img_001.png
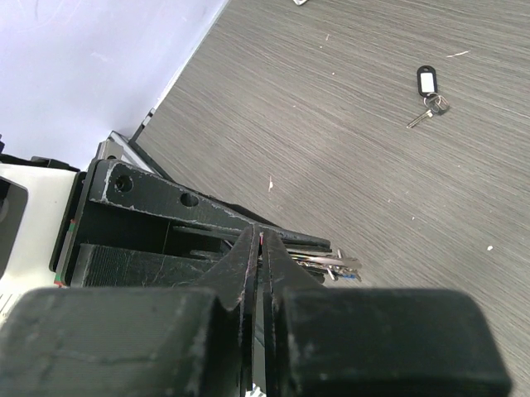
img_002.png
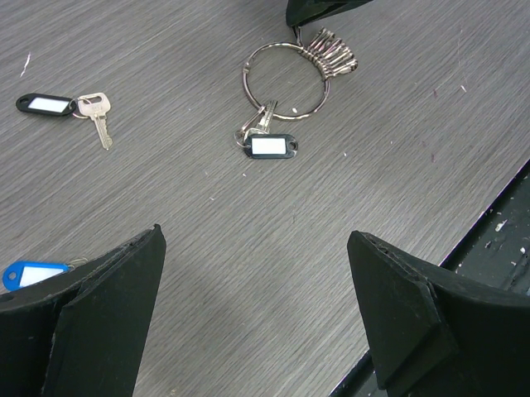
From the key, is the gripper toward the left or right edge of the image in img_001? left
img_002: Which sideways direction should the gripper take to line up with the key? left
